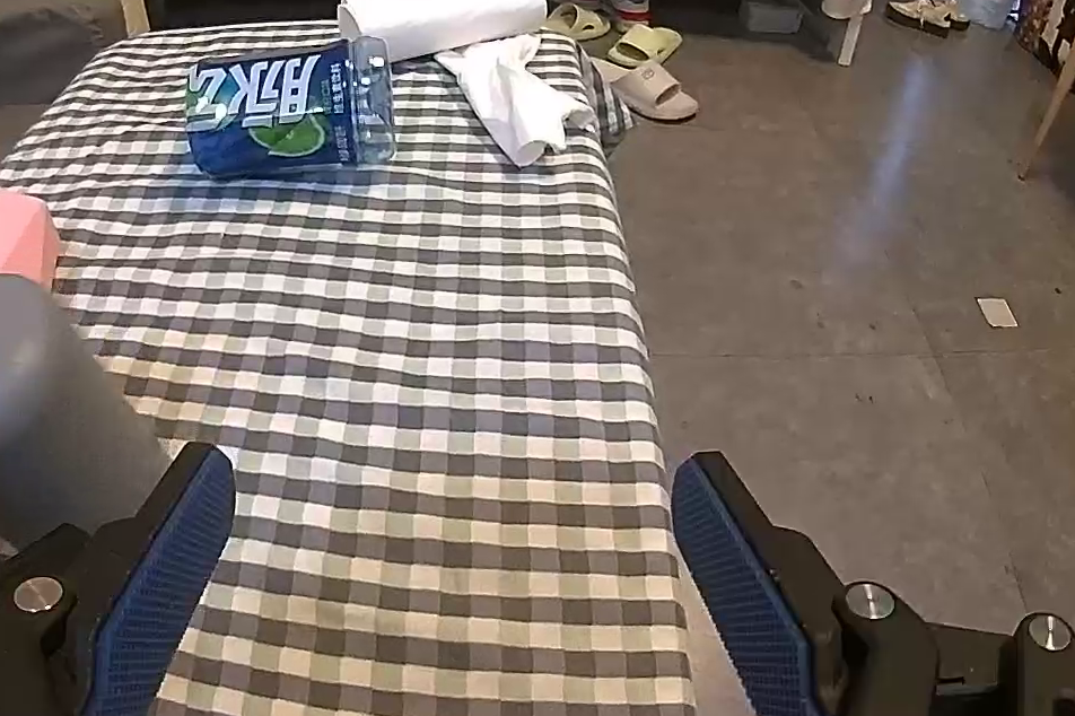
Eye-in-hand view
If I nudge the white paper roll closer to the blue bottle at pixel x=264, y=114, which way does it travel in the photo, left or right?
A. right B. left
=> B. left
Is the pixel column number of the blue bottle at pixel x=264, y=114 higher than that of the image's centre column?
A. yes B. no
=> B. no
